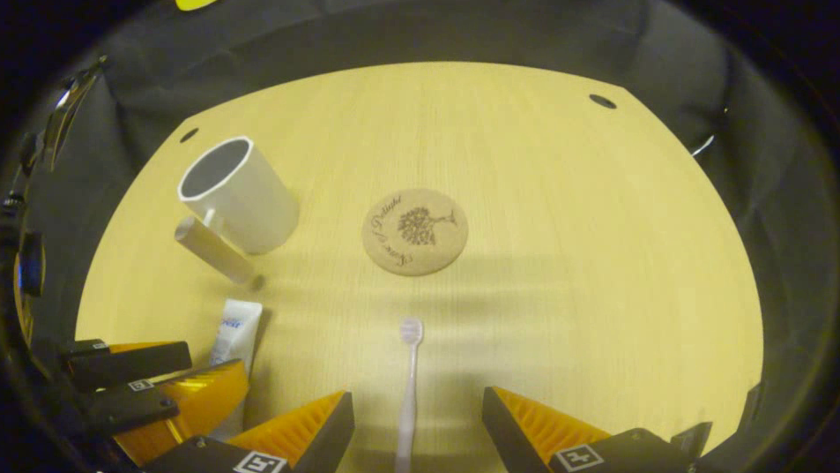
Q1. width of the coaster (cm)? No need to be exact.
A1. about 9 cm

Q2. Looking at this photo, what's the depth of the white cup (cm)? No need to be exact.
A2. about 18 cm

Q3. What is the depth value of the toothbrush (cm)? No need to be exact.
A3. about 20 cm

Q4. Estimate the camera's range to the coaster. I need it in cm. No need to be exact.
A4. about 24 cm

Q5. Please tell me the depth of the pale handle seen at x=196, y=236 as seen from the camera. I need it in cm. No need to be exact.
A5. about 13 cm

